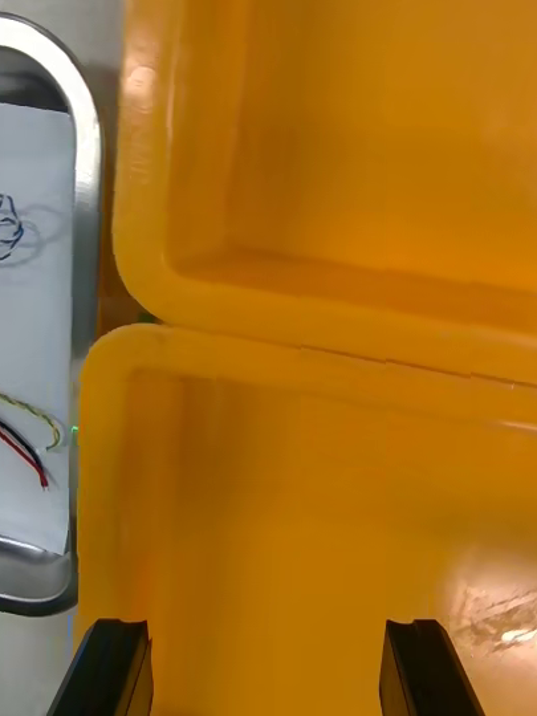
* **larger camera distance the point at (x=369, y=714) or the point at (x=344, y=236):** The point at (x=369, y=714)
* **the point at (x=182, y=55) z-depth:** 15 centimeters
* **nearest to cam (the point at (x=476, y=353)|the point at (x=521, y=287)):** The point at (x=476, y=353)
* **lens-to-point at (x=155, y=162) distance:** 15 centimeters
